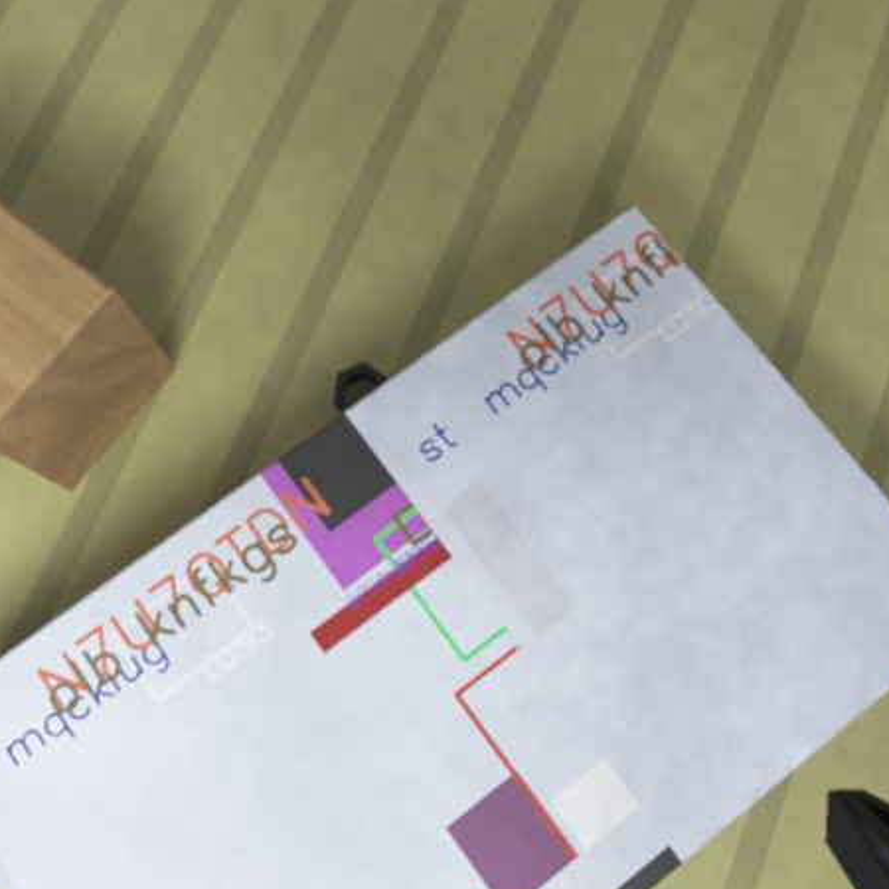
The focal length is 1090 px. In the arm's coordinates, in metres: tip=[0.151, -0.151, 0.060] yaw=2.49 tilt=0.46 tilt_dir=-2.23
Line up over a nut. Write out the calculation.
Nut: at (350, 378)
Where the gripper would land: (391, 748)
Gap right in the image ~ -0.011 m
Gap up in the image ~ 0.109 m
Image right, in the arm's axes = (cos(yaw), sin(yaw)) = (cos(2.49), sin(2.49)) = (-0.795, 0.606)
Image up, in the arm's axes = (-sin(yaw), cos(yaw)) = (-0.606, -0.795)
Move = gap right * image right + gap up * image up = -0.011 * (-0.795, 0.606) + 0.109 * (-0.606, -0.795) = (-0.057, -0.093) m
Goal = tip + move = (0.151, -0.151) + (-0.057, -0.093) = (0.094, -0.244) m
Distance to move = sqrt((-0.057)**2 + (-0.093)**2) = 0.109 m
Lined up to begin with (within 0.02 m)? 0.109 >= 0.02, so no
